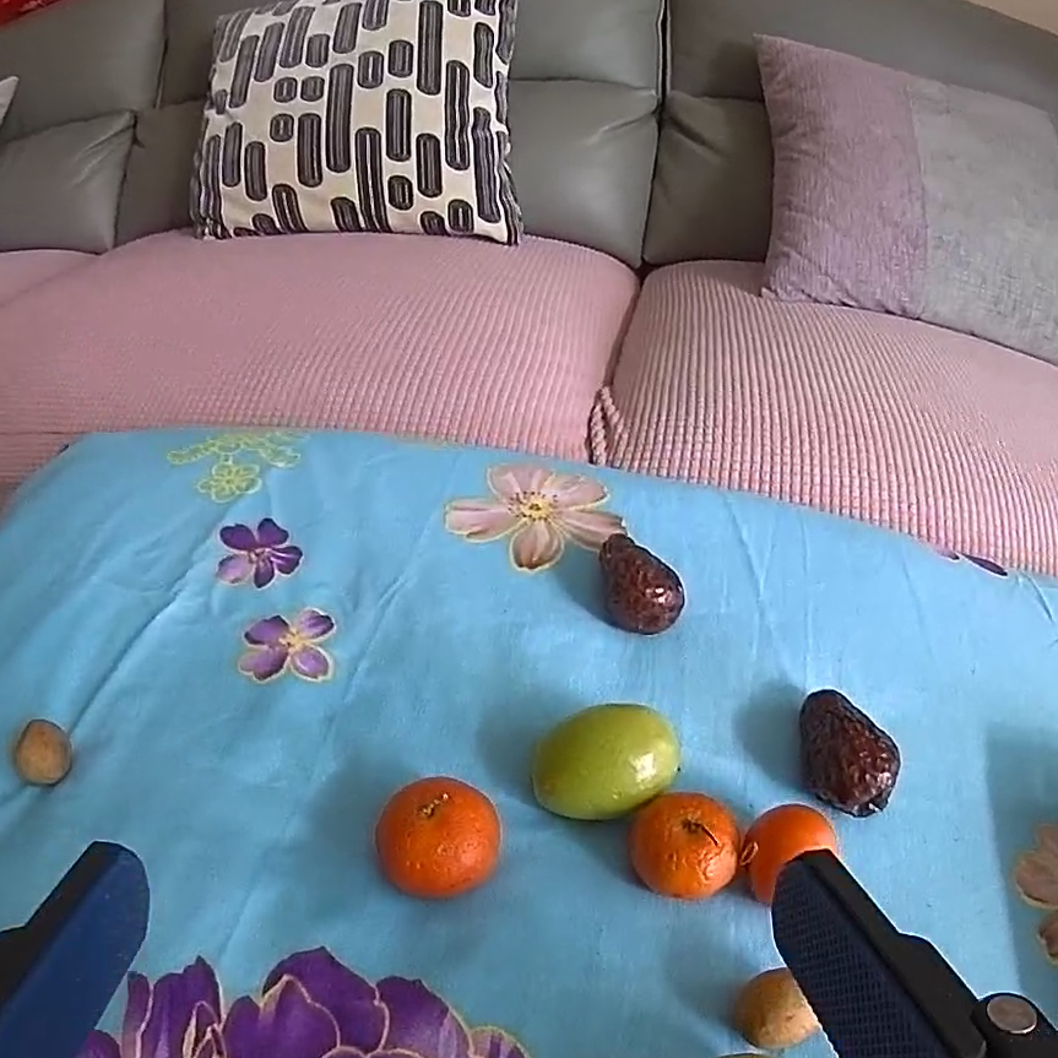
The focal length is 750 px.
Which side of the small tan round fruit seen at (771, 1012) is the inner side, facing the green apple-like fruit seen at (601, 763), in the image, right or left?
Answer:
left
If this photo were flipped vertically, top to bottom, would the wrinkled dark-brown date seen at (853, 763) be on the right or left side of the green apple-like fruit seen at (601, 763)?
Answer:
right
Would panning the wrist camera slightly left bring the wrinkled dark-brown date nearer the image centre?
Answer:
no
